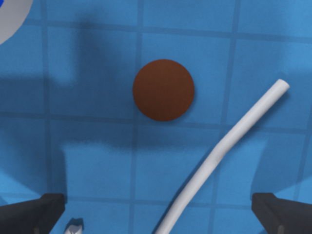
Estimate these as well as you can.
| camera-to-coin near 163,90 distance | 9.3 centimeters. |
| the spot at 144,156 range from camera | 10.1 centimeters. |
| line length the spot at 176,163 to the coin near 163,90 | 3.3 centimeters. |
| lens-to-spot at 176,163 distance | 10.2 centimeters. |
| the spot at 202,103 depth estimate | 9.7 centimeters. |
